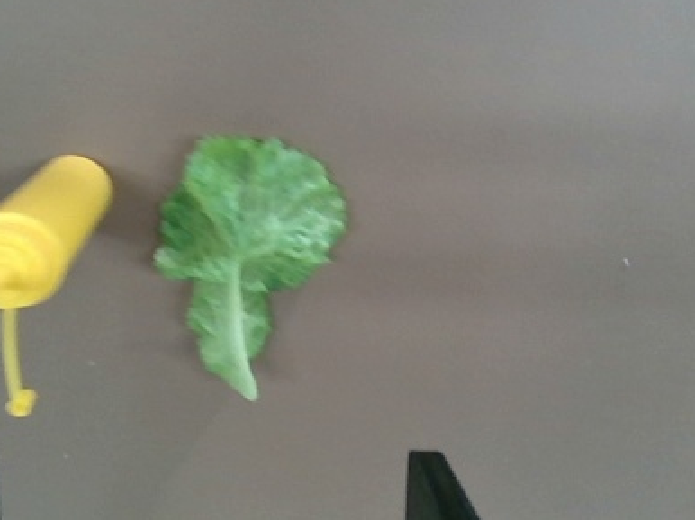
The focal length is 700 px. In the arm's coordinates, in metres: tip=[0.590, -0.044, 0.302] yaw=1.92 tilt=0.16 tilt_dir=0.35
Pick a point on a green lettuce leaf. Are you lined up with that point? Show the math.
Green lettuce leaf: pixel (256, 211)
Where the gripper would land: (232, 182)
Error right in the image ≈ 0.014 m
Error up in the image ≈ -0.019 m
Image right, in the arm's axes = (cos(yaw), sin(yaw)) = (cos(1.92), sin(1.92)) = (-0.342, 0.940)
Image up, in the arm's axes = (-sin(yaw), cos(yaw)) = (-0.940, -0.342)
Move = error right × image right + error up × image up = 0.014 × (-0.342, 0.940) + (-0.019) × (-0.940, -0.342) = (0.013, 0.020) m
New position = tip + move = (0.590, -0.044) + (0.013, 0.020) = (0.603, -0.024) m
Distance to move = √(0.013² + 0.020²) = 0.024 m
Lined up (within 0.02 m)? 0.024 ≥ 0.02, so no
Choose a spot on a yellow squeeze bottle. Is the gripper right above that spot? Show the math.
Yellow squeeze bottle: pixel (20, 247)
Where the gripper would land: (232, 182)
Error right in the image ≈ -0.094 m
Error up in the image ≈ 0.001 m
Image right, in the arm's axes = (cos(yaw), sin(yaw)) = (cos(1.92), sin(1.92)) = (-0.342, 0.940)
Image up, in the arm's axes = (-sin(yaw), cos(yaw)) = (-0.940, -0.342)
Move = error right × image right + error up × image up = -0.094 × (-0.342, 0.940) + 0.001 × (-0.940, -0.342) = (0.031, -0.089) m
New position = tip + move = (0.590, -0.044) + (0.031, -0.089) = (0.621, -0.133) m
Distance to move = √(0.031² + (-0.089)²) = 0.094 m
Lined up (within 0.02 m)? 0.094 ≥ 0.02, so no
